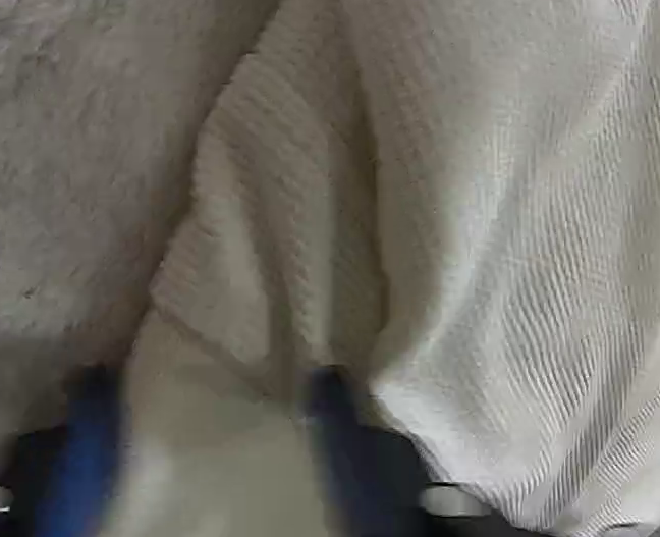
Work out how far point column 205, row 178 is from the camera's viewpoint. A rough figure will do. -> 5 inches
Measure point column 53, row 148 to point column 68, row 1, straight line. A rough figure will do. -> 1 inch
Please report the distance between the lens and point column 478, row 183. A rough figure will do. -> 5 inches
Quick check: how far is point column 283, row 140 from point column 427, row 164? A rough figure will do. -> 1 inch
